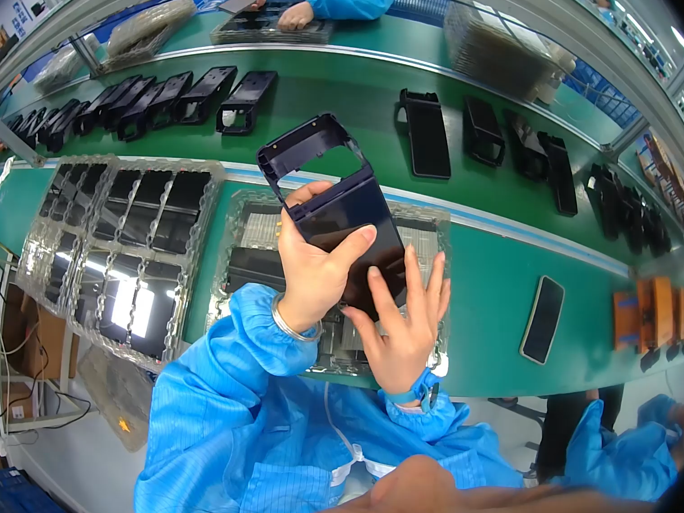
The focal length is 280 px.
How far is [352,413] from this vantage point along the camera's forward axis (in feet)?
1.322

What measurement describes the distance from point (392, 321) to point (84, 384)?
3.516 feet

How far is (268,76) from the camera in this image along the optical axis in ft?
1.785

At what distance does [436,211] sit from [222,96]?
0.537m

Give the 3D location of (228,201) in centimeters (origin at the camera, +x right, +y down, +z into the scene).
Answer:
(-19.4, -9.6, 44.4)

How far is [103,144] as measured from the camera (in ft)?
1.643

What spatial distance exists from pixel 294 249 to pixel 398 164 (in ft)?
1.121

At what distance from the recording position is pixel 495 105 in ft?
1.925

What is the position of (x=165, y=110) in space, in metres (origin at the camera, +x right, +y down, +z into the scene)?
(-0.398, -0.339, 0.479)

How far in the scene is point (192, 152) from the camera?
0.498m

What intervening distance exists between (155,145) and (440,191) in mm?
631

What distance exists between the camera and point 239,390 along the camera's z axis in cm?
29.3

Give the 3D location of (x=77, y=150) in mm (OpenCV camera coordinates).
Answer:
(-777, -321, 492)

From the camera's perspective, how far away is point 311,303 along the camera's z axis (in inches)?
9.33

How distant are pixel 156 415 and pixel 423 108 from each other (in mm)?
688

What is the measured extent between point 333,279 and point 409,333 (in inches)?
3.54

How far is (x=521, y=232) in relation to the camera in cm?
45.2

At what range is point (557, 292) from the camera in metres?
0.434
